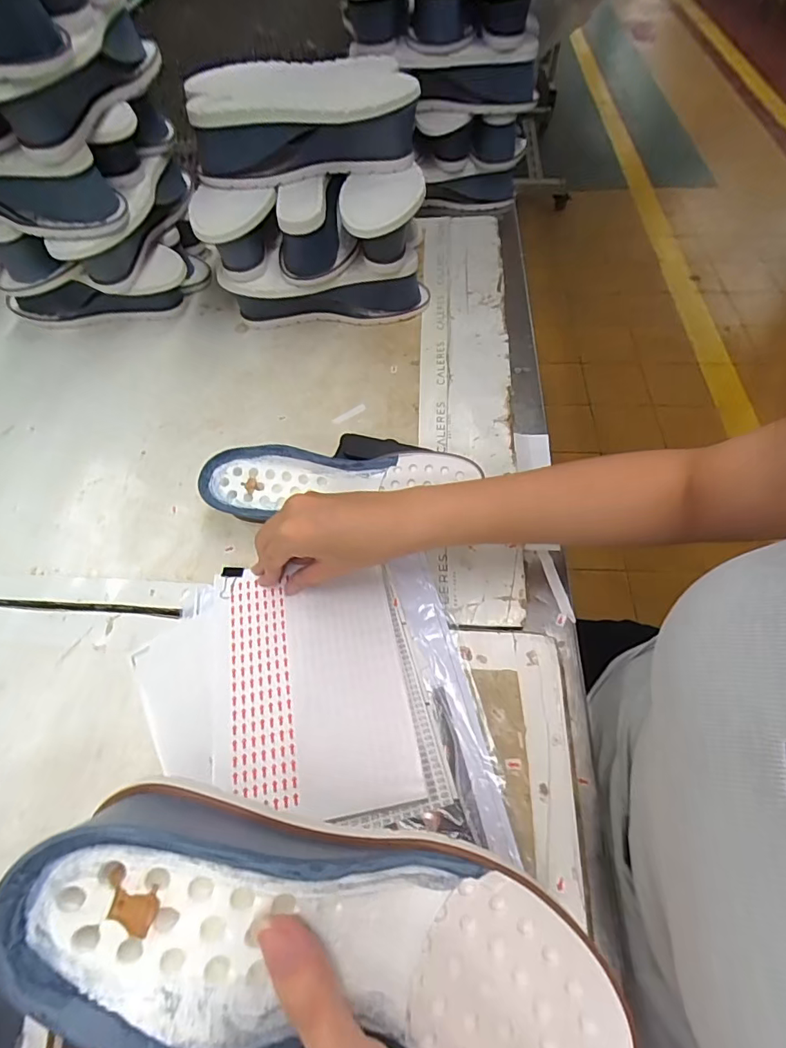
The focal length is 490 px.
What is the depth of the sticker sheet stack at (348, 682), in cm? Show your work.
Edge pixels: (367, 573), (366, 824)
Actual size ≈ 20.0 cm
Size in the image = sqrt((367 - 366)^2 + (824 - 573)^2) = 251 px
Distance = focal length * actual size / size in the image = 490 * 20.0 / 251 = 39.0 cm
